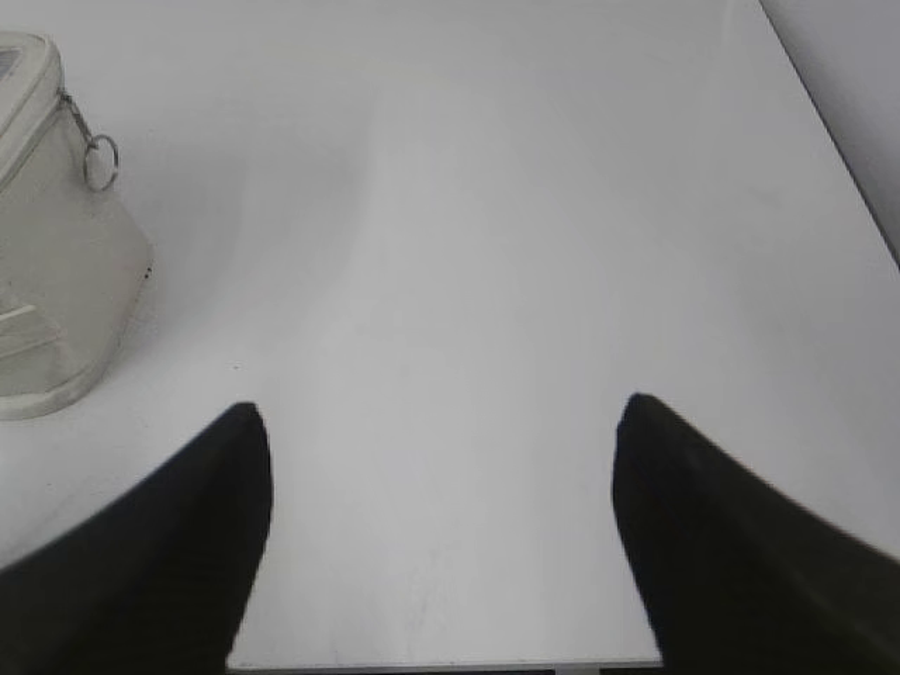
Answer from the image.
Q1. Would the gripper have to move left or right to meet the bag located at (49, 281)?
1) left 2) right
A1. 1

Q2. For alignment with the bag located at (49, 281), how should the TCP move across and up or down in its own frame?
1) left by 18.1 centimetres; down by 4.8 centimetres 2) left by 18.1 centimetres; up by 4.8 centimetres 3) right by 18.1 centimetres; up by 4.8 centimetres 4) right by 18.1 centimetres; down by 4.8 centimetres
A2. 1

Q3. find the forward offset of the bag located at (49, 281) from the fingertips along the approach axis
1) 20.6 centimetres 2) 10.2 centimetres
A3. 1

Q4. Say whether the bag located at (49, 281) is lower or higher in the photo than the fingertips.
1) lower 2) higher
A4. 2

